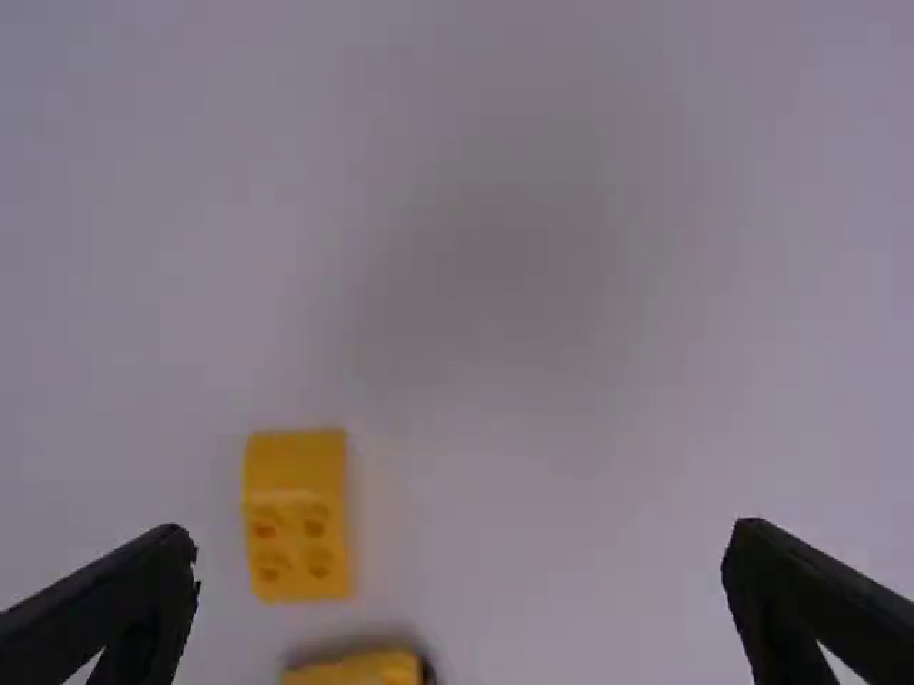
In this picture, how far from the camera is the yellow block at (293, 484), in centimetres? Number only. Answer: 17.4
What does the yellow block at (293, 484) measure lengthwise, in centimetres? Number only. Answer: 5.4
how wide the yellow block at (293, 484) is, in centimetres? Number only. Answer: 3.1
